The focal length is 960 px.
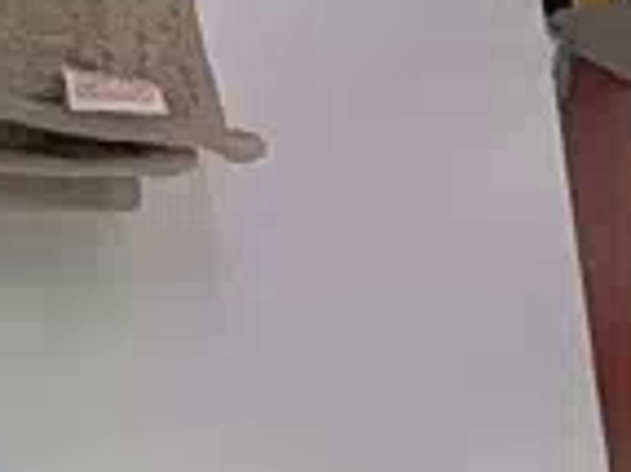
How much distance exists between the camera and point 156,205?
27.6 cm

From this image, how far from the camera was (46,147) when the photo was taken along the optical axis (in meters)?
0.25

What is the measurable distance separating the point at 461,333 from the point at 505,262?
0.160ft

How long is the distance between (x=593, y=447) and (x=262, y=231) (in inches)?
8.33

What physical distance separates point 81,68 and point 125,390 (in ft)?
0.29

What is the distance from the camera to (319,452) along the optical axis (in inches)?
12.11

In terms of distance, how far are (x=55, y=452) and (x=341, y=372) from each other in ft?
0.36

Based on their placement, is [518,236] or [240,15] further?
[518,236]

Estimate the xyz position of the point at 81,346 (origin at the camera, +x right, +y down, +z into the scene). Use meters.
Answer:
(-0.061, 0.028, 0.249)

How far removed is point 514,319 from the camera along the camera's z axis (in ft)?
1.33

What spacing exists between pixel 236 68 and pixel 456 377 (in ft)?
0.48

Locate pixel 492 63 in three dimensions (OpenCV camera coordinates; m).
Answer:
(0.080, -0.079, 0.434)

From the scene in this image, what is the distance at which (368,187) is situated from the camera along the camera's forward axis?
0.35 metres

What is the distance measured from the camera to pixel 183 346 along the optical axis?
0.27 m

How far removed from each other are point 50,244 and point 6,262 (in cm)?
1.4

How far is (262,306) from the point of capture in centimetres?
30.0

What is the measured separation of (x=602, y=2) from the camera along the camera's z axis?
88.43 inches

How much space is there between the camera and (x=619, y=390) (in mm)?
2533

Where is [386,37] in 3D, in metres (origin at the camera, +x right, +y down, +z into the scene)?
(0.028, -0.079, 0.377)
